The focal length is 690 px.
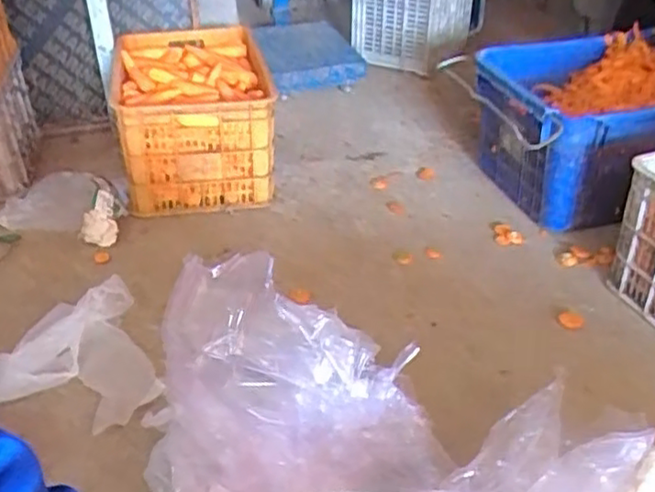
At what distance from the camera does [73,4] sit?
2006mm

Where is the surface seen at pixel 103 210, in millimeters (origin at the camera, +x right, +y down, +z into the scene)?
(-488, -77, 1502)

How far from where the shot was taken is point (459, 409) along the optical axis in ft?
3.787

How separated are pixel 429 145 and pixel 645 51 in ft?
1.738

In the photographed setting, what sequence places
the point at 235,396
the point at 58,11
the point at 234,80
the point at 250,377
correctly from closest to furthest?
the point at 250,377 → the point at 235,396 → the point at 234,80 → the point at 58,11

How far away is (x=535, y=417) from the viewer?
773mm

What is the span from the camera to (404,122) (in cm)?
179.7

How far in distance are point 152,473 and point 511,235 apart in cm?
86.9

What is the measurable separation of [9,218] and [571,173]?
47.74 inches

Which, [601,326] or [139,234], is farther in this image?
[139,234]

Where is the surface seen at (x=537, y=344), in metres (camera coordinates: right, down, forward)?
(0.375, 0.177, 1.235)

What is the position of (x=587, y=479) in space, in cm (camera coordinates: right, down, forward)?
(25.4, 22.8, 67.3)

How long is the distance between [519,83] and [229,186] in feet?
2.225

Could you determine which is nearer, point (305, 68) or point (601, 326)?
point (601, 326)

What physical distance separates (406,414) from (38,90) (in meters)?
1.533

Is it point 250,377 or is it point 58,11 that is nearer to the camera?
point 250,377

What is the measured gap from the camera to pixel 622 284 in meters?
1.271

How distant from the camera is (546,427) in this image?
78.1 cm

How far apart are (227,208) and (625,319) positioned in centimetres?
86.3

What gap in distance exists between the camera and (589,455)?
68.1 cm

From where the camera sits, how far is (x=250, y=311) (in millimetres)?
777

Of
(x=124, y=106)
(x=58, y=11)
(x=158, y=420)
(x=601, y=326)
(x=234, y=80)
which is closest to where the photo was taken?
(x=158, y=420)

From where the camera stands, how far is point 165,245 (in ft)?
4.666
